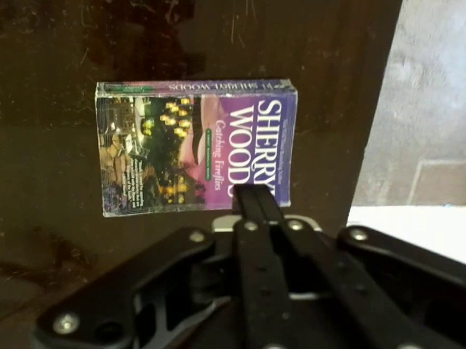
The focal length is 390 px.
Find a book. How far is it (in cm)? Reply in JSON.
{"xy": [196, 135], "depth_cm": 33.8}
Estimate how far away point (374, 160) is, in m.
1.260
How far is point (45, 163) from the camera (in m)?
0.358
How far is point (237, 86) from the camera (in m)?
0.333
